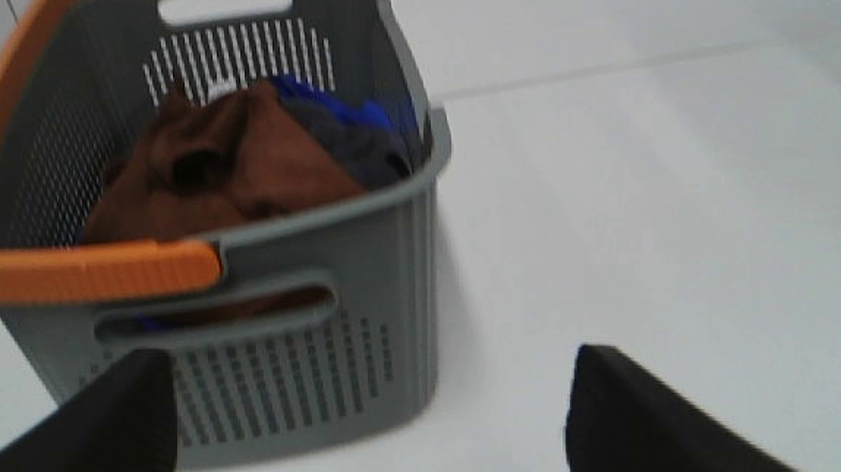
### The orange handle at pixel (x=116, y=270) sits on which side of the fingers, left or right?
left

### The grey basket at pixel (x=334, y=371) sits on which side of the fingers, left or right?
left

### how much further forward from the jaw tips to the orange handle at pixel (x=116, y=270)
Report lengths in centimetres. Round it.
about 20 centimetres

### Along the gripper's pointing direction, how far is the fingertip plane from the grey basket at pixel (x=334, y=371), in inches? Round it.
about 10 inches

